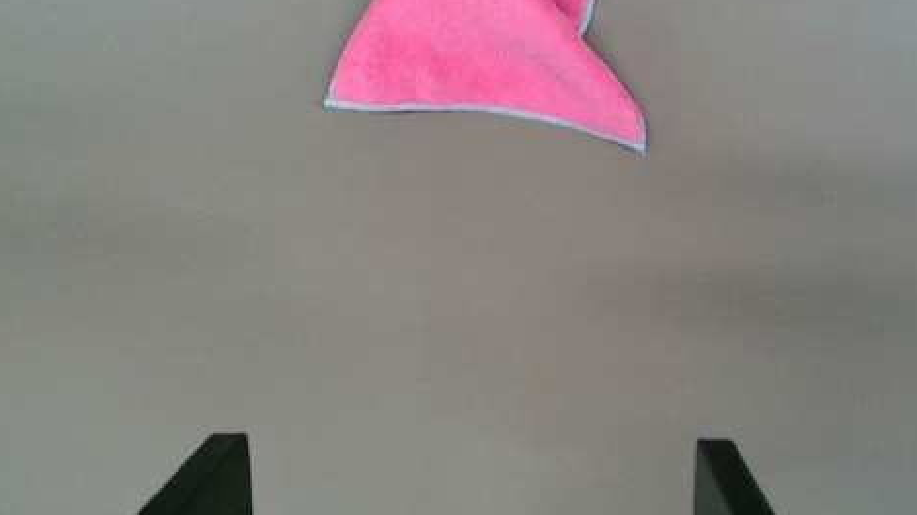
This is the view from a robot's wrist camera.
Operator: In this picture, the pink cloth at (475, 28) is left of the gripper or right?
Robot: left
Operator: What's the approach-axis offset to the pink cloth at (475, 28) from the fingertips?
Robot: 35.5 cm
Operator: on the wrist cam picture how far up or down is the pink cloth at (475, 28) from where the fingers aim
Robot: up 12.0 cm
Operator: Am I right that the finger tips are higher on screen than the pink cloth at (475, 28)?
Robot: no
